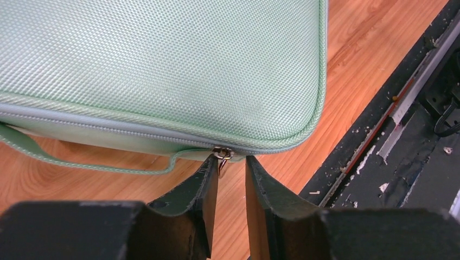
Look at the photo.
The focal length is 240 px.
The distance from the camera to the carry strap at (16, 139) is 130 mm.
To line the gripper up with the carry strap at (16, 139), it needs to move 121 mm left.
